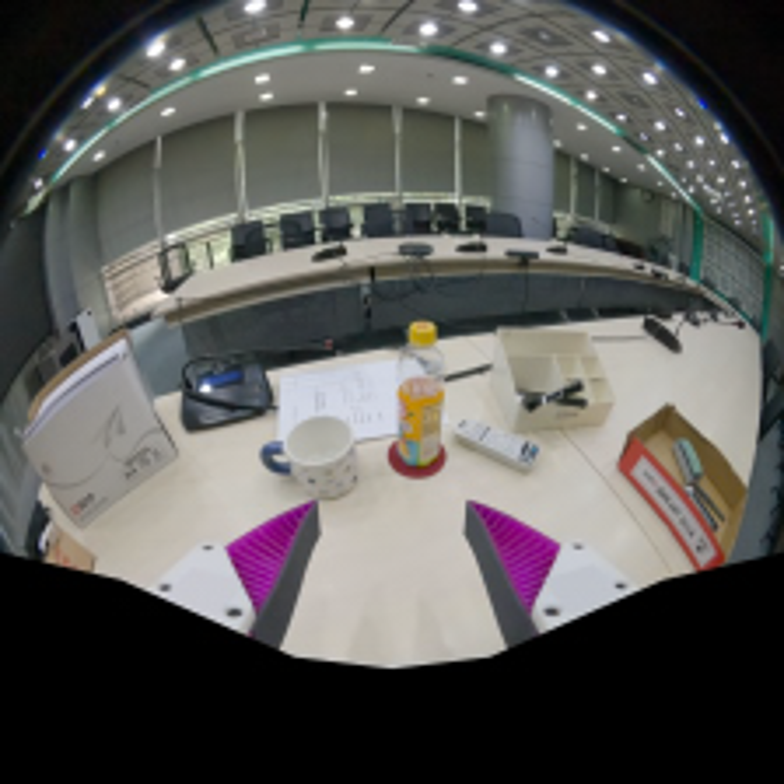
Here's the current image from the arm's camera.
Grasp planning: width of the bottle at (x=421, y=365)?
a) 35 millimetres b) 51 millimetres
b
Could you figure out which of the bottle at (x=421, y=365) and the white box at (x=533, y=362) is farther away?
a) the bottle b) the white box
b
